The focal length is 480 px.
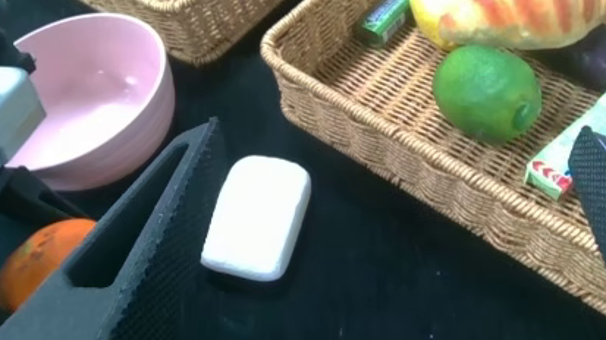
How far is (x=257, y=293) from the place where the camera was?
0.33 meters

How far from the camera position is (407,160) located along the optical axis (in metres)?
0.31

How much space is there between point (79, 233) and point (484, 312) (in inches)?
9.57

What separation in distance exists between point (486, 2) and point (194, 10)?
23.7 cm

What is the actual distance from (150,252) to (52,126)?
370 millimetres

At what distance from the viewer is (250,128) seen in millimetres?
401

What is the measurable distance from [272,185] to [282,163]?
0.063ft

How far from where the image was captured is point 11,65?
22.5 centimetres

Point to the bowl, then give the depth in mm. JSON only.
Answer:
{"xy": [94, 93], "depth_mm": 426}

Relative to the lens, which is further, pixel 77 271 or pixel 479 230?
pixel 479 230

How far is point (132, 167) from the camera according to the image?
365 millimetres

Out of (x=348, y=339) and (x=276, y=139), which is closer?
(x=348, y=339)

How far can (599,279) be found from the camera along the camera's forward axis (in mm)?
251

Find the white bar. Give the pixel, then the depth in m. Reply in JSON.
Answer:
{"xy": [256, 217], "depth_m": 0.332}

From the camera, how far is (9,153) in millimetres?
204

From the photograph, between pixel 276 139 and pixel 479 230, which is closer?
pixel 479 230

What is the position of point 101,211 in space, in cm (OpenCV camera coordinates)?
(-15.0, 3.2, 38.3)

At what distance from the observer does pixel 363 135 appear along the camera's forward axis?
1.071ft

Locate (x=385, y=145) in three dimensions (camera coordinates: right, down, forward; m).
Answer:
(0.056, -0.016, 0.319)
